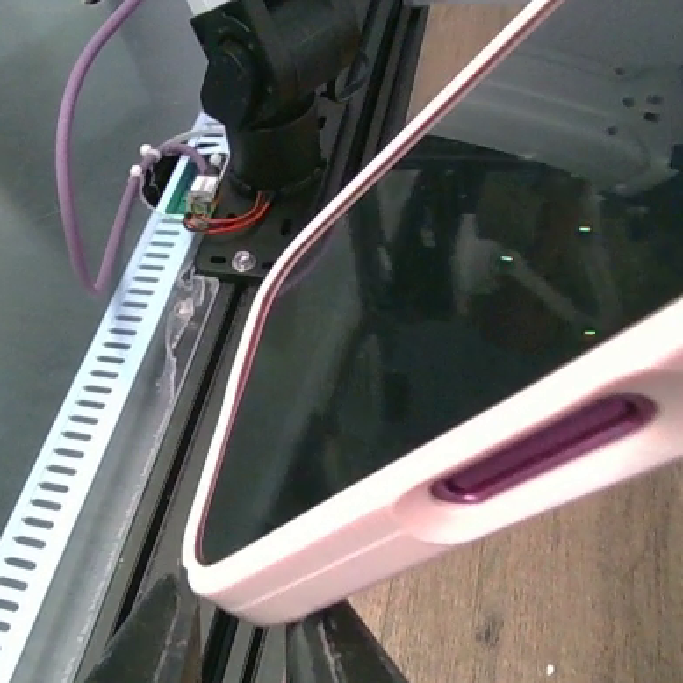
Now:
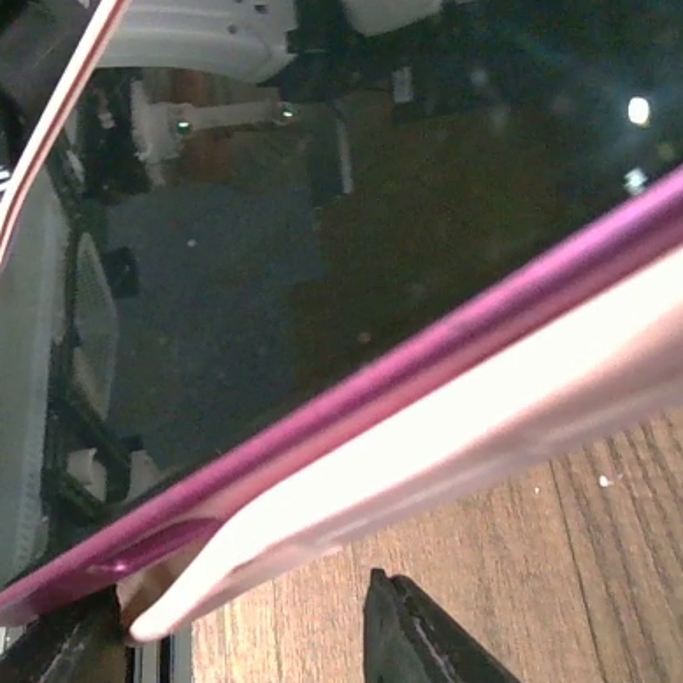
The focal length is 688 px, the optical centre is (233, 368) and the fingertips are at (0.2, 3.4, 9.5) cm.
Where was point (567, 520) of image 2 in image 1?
out of view
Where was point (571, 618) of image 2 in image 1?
out of view
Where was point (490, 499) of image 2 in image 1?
[633, 573]
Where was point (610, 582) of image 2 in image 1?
out of view
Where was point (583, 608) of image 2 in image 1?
out of view
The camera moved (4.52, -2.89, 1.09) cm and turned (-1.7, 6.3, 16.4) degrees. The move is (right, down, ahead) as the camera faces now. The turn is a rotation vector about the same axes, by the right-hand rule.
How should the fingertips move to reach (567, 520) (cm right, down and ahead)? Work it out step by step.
In image 1: out of view, so can't triangulate
Depth ≈ 31.4 cm
Right of the camera ≈ 15.4 cm
Down from the camera ≈ 7.0 cm
From the fingertips = (right, down, depth) − fingertips = (15.4, 7.0, 31.4) − (0.2, 3.4, 9.5) = (15.2, 3.6, 21.9) cm
Between the fingers? no
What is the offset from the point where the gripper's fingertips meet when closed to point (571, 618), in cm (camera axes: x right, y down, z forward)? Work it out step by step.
In image 1: out of view, so can't triangulate
Depth ≈ 29.5 cm
Right of the camera ≈ 14.7 cm
Down from the camera ≈ 10.9 cm
From the fingertips = (right, down, depth) − fingertips = (14.7, 10.9, 29.5) − (0.2, 3.4, 9.5) = (14.5, 7.5, 20.0) cm
Between the fingers? no
